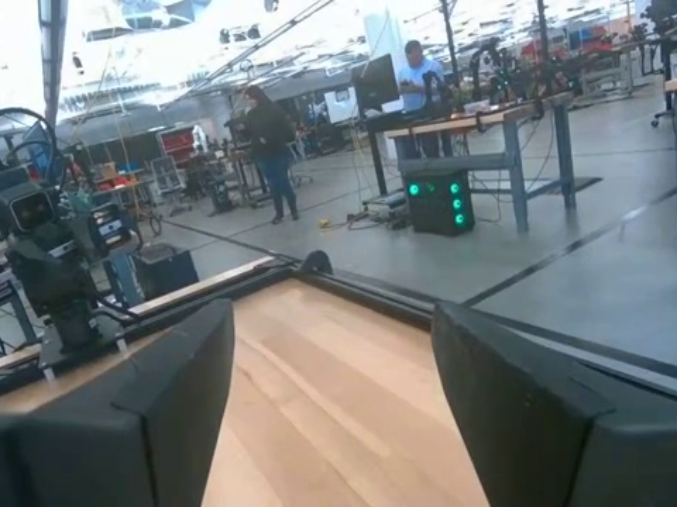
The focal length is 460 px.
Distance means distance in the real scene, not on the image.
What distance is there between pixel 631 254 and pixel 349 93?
132.29 inches

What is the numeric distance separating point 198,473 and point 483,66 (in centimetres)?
446.2

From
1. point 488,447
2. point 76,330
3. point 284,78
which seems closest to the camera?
point 488,447

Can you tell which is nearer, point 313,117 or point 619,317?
point 619,317

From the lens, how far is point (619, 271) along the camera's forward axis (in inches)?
104.67

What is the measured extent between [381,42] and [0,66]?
144.65 inches

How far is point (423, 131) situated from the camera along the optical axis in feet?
11.83

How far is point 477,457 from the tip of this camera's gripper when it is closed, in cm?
3.8

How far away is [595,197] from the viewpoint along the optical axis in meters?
4.00

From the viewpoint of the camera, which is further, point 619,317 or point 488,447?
point 619,317

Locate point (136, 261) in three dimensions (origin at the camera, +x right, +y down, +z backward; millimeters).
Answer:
(-1164, 44, -2543)

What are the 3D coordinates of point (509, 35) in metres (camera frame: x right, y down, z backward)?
(1.587, -2.035, -4.404)

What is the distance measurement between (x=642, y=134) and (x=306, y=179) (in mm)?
3770

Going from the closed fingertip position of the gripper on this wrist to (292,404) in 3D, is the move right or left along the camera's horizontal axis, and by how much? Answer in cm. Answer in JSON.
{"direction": "left", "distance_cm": 4.7}

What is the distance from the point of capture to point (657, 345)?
6.405ft

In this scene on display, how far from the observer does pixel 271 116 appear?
15.729 feet

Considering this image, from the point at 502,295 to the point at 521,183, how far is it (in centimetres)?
125.6

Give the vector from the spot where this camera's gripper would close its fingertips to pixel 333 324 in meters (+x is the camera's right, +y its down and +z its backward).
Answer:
(-0.009, 0.076, -0.503)

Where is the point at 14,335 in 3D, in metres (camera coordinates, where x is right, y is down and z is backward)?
(-1.482, 0.378, -1.965)

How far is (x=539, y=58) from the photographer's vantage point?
4113 millimetres

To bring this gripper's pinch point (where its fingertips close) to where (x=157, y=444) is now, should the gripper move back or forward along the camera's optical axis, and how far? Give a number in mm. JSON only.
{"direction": "back", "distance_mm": 51}

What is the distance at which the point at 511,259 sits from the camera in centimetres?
313.5

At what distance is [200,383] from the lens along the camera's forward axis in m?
0.07

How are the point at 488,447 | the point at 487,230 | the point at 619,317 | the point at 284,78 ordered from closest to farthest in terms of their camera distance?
the point at 488,447, the point at 619,317, the point at 487,230, the point at 284,78

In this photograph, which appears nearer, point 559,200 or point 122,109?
point 559,200

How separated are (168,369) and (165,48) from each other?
5.36 m

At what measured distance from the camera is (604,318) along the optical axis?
2.21 m
